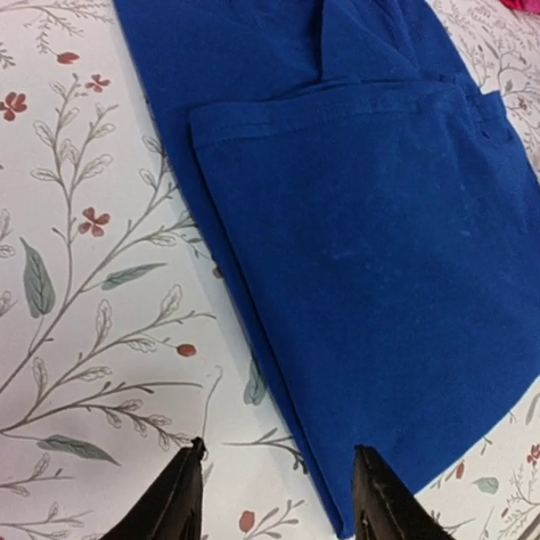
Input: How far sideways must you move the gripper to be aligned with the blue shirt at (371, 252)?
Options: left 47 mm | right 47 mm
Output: right 47 mm
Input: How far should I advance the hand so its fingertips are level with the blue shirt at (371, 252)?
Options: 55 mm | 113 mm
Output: 113 mm
